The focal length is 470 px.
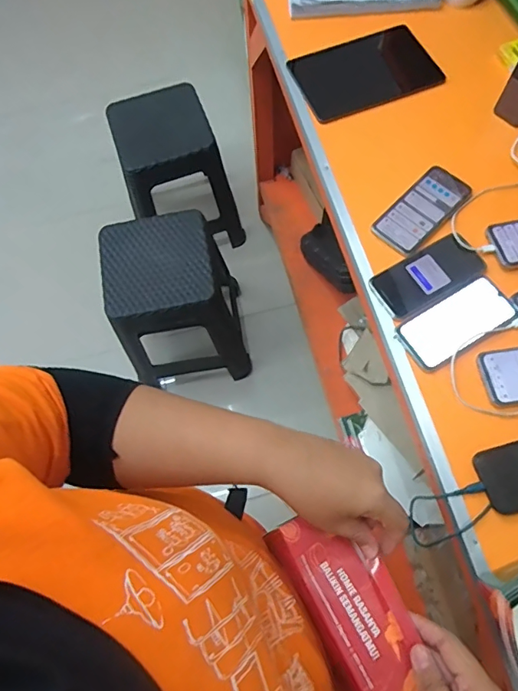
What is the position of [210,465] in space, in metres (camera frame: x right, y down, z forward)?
(-0.042, 0.104, 0.405)

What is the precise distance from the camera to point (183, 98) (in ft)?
4.398

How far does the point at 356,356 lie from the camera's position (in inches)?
48.29

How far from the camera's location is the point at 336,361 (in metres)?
1.339

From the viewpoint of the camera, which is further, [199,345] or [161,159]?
[199,345]

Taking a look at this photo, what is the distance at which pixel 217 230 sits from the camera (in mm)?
1612

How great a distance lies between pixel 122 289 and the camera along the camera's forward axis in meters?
1.135

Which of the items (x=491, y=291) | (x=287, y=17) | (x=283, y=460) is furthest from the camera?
(x=287, y=17)

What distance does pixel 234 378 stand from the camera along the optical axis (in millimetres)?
1519

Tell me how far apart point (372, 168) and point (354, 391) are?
58.1cm

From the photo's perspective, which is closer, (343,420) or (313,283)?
(343,420)

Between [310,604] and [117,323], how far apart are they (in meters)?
0.858

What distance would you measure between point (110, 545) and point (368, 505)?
0.218 m

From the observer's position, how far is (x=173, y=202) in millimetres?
1758

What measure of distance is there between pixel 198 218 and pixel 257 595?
3.281 ft

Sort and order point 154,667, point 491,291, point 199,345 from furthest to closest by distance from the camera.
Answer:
point 199,345
point 491,291
point 154,667

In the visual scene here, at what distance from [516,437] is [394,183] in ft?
1.760

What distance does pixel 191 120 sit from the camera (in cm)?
133.8

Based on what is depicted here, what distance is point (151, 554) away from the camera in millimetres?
260

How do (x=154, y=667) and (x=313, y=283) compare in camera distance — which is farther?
(x=313, y=283)

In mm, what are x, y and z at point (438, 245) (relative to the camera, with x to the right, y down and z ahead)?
(278, -155, 727)

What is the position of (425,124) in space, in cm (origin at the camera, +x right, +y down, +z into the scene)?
(31.0, -41.1, 87.2)

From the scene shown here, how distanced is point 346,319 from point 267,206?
572 millimetres
